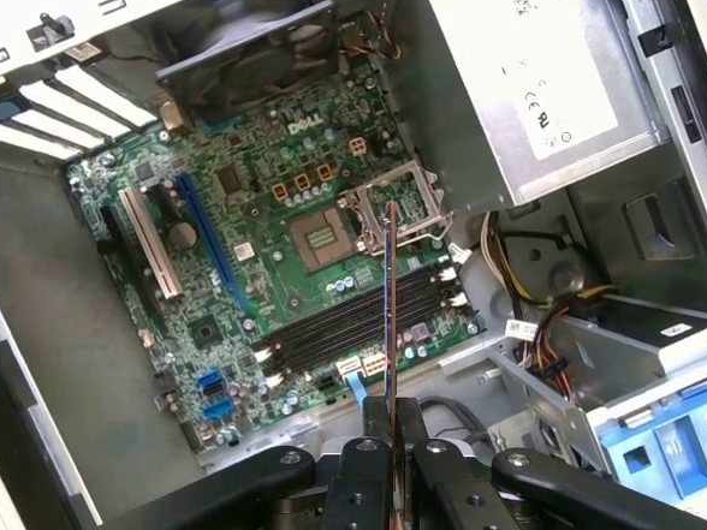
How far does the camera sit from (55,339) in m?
0.280

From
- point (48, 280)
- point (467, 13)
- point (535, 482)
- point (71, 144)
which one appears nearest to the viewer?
point (535, 482)

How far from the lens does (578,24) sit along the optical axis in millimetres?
219

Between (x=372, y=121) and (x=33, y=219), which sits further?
(x=372, y=121)

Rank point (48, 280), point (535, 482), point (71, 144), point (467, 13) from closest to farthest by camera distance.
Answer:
point (535, 482) → point (467, 13) → point (48, 280) → point (71, 144)

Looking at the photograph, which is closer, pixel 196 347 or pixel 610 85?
pixel 610 85

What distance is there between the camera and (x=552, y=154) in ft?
0.729

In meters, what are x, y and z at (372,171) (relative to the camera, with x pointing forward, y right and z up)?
(0.361, 0.014, 0.071)

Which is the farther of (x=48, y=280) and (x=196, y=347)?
(x=196, y=347)

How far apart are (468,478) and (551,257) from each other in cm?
31.0

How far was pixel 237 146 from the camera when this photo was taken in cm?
35.9

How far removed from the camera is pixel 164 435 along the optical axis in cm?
34.5

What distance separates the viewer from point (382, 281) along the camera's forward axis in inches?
14.41

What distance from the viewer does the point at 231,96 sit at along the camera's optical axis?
0.278 metres

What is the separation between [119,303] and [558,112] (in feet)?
1.066

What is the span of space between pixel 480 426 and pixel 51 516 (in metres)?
0.291

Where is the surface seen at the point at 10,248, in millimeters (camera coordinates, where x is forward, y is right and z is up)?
(274, -199, 10)

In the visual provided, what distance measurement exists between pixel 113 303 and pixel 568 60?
13.20 inches

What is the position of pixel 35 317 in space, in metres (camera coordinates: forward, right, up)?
(0.271, -0.182, -0.030)

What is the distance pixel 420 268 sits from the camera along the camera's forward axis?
1.181ft

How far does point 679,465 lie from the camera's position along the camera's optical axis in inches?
8.87

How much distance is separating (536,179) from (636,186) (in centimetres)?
9.2

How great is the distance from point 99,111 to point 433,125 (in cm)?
21.2
